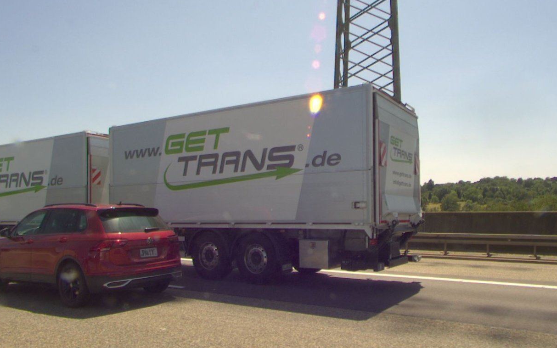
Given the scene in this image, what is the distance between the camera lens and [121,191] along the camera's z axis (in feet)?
38.6

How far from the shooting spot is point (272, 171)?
909cm

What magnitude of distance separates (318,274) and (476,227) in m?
7.16

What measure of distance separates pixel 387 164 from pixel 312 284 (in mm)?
2845

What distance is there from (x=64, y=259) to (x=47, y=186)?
7.32 metres

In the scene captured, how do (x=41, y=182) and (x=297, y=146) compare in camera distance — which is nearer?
(x=297, y=146)

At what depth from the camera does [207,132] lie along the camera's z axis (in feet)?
33.3

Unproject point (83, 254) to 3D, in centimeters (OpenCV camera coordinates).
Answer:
(-299, 120, 700)

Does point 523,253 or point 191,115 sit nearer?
point 191,115

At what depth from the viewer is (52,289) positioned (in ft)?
29.0

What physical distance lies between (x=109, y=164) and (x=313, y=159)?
241 inches

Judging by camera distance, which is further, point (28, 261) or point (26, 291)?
point (26, 291)

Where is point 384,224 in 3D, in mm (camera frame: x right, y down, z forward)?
(1957, 897, 8208)

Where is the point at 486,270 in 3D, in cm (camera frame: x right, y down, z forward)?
(547, 242, 1148)

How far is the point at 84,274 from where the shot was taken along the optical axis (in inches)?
276

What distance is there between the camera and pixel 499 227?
14.6 m

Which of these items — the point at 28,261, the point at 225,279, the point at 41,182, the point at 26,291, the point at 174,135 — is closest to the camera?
the point at 28,261

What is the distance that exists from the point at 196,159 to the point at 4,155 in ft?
28.1

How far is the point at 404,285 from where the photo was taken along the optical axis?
9.06m

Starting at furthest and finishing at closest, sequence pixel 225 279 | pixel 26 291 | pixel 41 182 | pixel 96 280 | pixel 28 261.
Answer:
pixel 41 182, pixel 225 279, pixel 26 291, pixel 28 261, pixel 96 280

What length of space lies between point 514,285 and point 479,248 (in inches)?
234

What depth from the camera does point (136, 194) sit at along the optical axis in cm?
1137

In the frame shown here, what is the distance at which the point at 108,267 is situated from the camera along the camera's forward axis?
6.87 m
